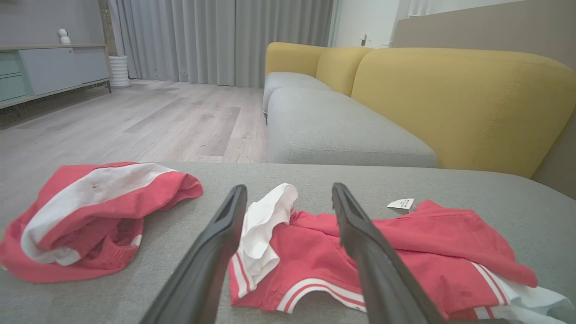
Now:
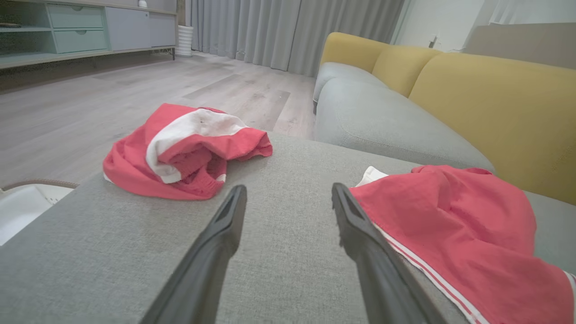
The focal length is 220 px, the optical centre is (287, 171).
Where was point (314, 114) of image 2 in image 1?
[266, 126]
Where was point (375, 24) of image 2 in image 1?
[311, 30]
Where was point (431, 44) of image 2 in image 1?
[363, 42]
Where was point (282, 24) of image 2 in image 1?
[221, 41]
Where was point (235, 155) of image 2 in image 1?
[150, 210]
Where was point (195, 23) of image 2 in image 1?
[129, 51]
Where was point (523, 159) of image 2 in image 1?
[456, 139]
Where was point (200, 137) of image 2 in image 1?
[90, 208]
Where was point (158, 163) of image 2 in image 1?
[41, 251]
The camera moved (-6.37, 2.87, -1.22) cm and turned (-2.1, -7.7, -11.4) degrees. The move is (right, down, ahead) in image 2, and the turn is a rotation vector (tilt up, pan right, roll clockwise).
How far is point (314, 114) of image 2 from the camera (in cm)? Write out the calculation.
Same point in image 1: (266, 126)
Lens distortion: small
Corrected for the turn = (266, 126) rotated by (2.1, 7.7, 11.4) degrees = (306, 117)
Shift in x = 306 - 314 = -8 px, too small to triangulate
Depth by eye ≈ 192.0 cm
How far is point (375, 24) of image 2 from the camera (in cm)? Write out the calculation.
Same point in image 1: (311, 30)
Lens distortion: small
Corrected for the turn = (311, 30) rotated by (2.1, 7.7, 11.4) degrees = (373, 24)
Shift in x = 373 - 375 = -2 px, too small to triangulate
Depth by eye ≈ 323.7 cm
